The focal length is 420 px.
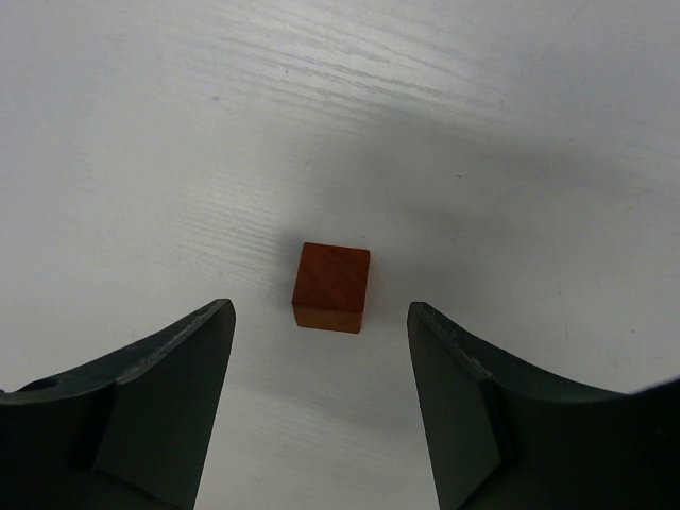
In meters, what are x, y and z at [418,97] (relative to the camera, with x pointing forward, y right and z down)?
(0.159, 0.032, -0.063)

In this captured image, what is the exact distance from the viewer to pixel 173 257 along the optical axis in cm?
19.0

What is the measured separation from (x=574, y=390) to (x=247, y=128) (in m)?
0.147

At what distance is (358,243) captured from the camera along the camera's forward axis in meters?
0.179

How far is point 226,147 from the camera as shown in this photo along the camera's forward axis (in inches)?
6.78

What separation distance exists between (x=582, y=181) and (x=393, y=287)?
8.6cm

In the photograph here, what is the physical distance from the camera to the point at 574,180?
0.162 m

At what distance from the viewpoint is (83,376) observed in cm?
7.9

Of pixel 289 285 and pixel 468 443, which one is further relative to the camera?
pixel 289 285

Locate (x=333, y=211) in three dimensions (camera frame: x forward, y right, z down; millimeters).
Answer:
(176, -1, -21)

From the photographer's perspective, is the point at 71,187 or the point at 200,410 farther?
the point at 71,187

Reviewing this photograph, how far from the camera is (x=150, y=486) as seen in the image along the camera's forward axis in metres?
0.085

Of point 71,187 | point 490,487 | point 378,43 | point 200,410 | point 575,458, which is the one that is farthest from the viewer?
point 71,187

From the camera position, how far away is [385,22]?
0.152 m

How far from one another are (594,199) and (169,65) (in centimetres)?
17.8

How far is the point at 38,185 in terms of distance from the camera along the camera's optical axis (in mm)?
186

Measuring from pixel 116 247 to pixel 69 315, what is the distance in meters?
0.048
